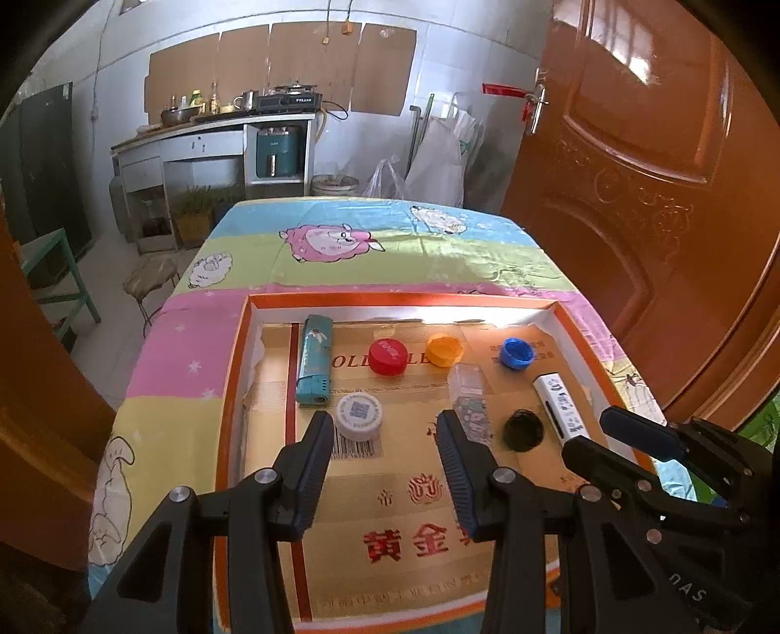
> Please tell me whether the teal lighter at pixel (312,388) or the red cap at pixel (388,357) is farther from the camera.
The red cap
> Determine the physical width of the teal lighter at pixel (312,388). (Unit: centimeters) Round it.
2 centimeters
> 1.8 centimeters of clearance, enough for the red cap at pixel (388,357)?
No
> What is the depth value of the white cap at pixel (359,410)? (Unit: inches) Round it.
7 inches
